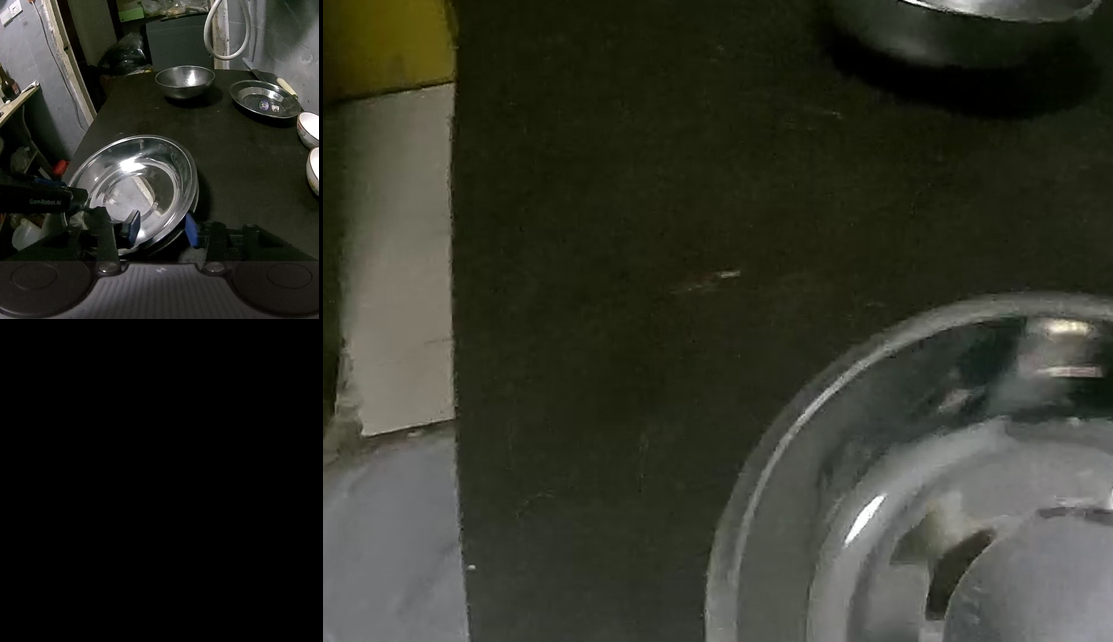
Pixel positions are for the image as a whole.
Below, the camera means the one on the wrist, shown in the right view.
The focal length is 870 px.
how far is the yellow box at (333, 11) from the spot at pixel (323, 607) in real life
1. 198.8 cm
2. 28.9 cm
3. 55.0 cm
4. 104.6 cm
4. 104.6 cm
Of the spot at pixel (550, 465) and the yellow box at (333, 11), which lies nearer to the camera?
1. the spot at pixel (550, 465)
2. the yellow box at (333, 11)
1. the spot at pixel (550, 465)
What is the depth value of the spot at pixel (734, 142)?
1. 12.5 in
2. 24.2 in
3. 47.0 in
1. 12.5 in
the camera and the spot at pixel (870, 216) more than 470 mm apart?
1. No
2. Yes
1. No
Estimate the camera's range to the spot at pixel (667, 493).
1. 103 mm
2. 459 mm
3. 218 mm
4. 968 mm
3. 218 mm
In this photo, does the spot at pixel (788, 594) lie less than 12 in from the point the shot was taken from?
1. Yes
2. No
1. Yes
